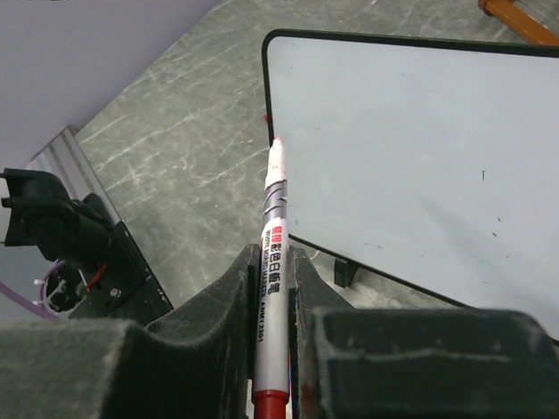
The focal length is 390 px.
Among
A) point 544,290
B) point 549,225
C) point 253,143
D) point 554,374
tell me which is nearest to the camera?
point 554,374

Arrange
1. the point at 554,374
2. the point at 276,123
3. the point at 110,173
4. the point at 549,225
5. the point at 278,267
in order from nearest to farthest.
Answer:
the point at 554,374, the point at 278,267, the point at 549,225, the point at 276,123, the point at 110,173

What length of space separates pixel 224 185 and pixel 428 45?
332 mm

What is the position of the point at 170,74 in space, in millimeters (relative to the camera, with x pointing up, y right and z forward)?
(234, -189, 672)

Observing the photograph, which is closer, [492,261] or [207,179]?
[492,261]

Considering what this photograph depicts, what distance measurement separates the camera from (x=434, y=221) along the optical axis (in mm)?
301

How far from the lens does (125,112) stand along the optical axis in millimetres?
677

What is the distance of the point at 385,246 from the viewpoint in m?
0.345

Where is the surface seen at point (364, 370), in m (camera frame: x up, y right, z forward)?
(-0.013, 0.007, 0.032)

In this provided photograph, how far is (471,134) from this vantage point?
251mm

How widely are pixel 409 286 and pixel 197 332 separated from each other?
12.38 inches

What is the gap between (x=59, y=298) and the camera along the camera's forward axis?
1.776 ft

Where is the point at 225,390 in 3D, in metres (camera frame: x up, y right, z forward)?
(-0.035, -0.010, 0.075)

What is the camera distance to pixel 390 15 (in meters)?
0.533

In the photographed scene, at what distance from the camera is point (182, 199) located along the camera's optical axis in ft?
1.761

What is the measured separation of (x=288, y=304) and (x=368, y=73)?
20.9cm

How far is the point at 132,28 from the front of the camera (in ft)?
2.219

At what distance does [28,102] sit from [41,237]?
1.127 feet

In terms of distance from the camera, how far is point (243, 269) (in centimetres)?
12.0

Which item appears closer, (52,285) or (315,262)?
(315,262)

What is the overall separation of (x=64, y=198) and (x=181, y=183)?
14.8 cm

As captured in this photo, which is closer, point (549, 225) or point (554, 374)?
point (554, 374)

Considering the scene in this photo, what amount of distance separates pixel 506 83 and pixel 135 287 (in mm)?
452
